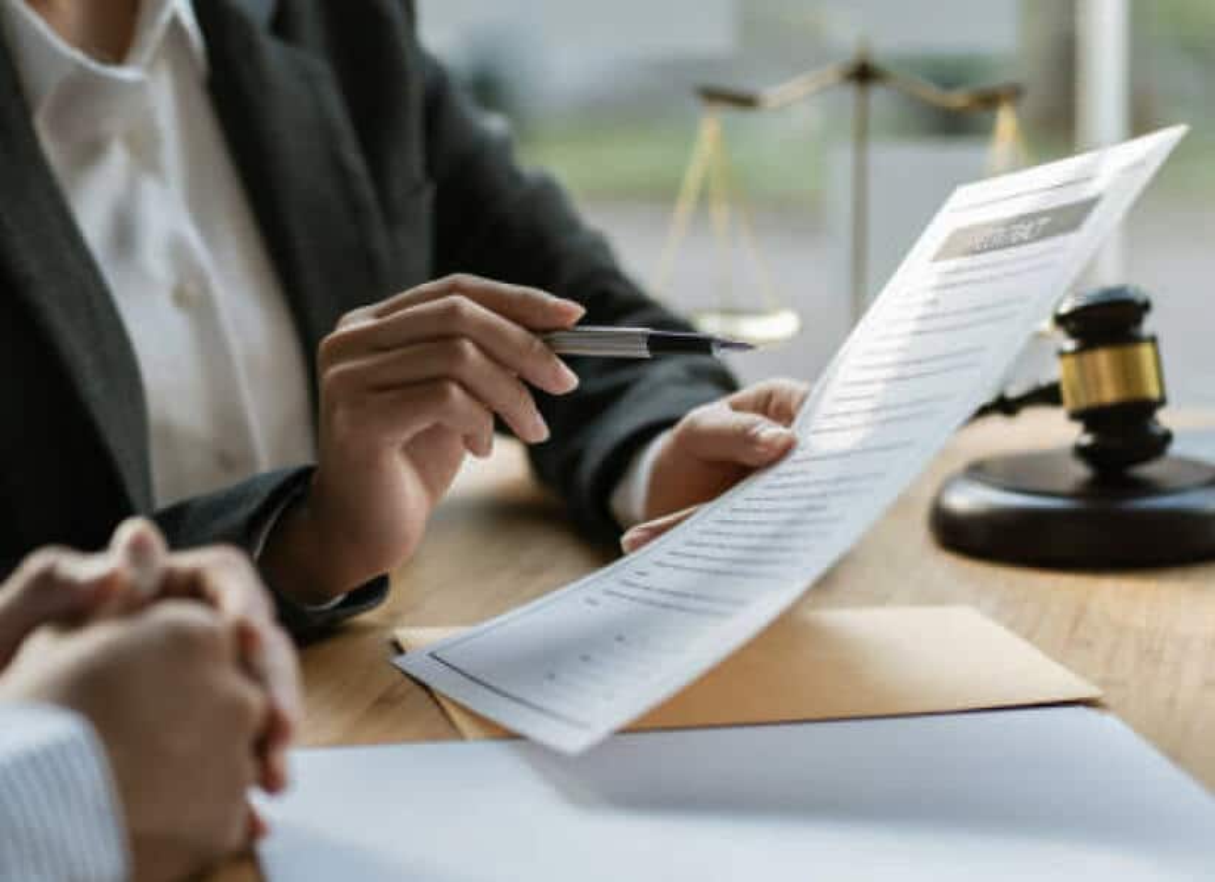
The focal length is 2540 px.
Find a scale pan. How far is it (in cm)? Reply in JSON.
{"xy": [749, 324], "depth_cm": 157.8}
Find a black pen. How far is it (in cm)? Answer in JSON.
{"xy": [638, 343], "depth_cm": 93.0}
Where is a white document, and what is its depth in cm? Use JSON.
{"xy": [827, 470], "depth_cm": 87.7}
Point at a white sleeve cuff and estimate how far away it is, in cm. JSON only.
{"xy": [635, 485], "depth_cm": 114.9}
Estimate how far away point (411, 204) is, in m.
1.375
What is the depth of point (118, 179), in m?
1.230
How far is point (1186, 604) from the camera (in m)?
1.003
